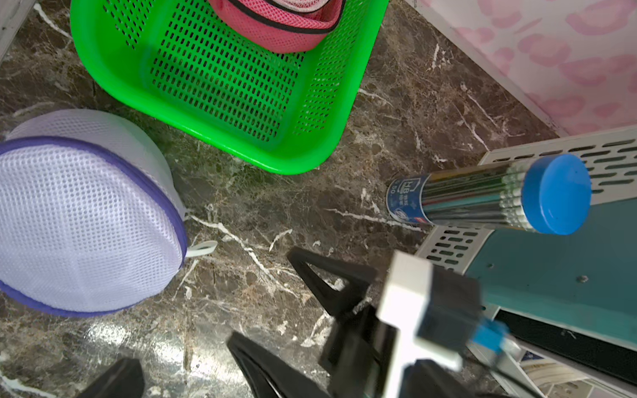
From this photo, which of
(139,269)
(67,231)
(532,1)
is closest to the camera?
(67,231)

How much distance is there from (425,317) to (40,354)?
1.283 ft

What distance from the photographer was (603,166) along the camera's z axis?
1.248ft

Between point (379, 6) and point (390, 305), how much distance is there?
1.013 feet

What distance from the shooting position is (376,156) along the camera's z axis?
454 millimetres

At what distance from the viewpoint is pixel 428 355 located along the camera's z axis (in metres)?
0.171

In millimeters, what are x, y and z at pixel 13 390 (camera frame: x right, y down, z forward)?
(-330, 195, 253)

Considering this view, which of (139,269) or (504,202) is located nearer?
(139,269)

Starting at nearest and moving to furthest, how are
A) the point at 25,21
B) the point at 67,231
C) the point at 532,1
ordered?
1. the point at 67,231
2. the point at 25,21
3. the point at 532,1

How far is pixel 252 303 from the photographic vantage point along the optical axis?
368 mm

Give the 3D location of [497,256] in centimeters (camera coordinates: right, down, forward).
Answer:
(21.6, 6.7, 38.7)

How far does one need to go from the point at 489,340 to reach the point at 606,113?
2.051 ft

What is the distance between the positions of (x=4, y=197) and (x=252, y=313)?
0.915 ft

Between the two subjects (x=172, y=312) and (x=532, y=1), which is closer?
(x=172, y=312)

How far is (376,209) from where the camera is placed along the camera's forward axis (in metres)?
0.452

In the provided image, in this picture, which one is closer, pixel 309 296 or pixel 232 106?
pixel 232 106

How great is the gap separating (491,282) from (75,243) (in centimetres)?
42.9

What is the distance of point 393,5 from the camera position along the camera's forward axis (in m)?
0.469

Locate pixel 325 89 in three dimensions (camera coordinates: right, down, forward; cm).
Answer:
(0.6, -12.3, 35.5)

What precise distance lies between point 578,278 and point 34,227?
468 mm

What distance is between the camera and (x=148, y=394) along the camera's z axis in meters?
0.310

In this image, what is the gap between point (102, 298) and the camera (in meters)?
0.231

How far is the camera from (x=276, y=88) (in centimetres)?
38.3
